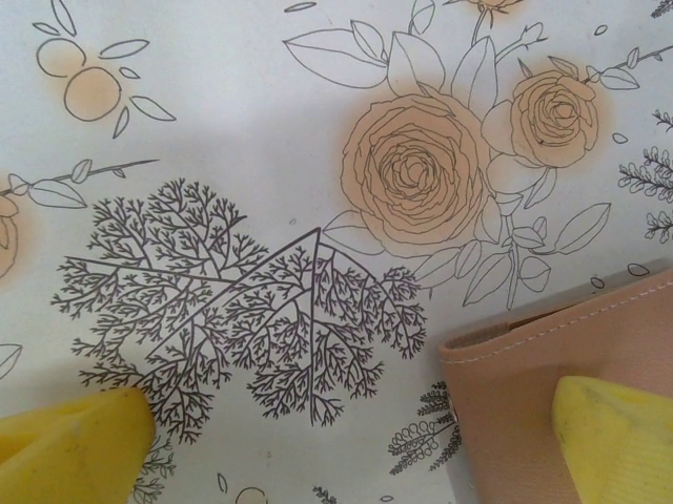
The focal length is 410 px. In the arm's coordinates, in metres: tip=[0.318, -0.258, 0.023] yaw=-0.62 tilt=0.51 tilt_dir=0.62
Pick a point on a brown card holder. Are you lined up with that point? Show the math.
Brown card holder: at (503, 370)
Spot straight below the gripper: (342, 392)
Error right in the image ≈ 0.036 m
Error up in the image ≈ 0.006 m
Image right, in the arm's axes = (cos(yaw), sin(yaw)) = (cos(-0.62), sin(-0.62)) = (0.814, -0.581)
Image up, in the arm's axes = (-sin(yaw), cos(yaw)) = (0.581, 0.814)
Move = error right · image right + error up · image up = 0.036 · (0.814, -0.581) + 0.006 · (0.581, 0.814) = (0.033, -0.016) m
Target = tip + move = (0.318, -0.258) + (0.033, -0.016) = (0.351, -0.274) m
Length of the move = √(0.033² + (-0.016)²) = 0.037 m
Lined up (within 0.02 m)? 0.037 ≥ 0.02, so no
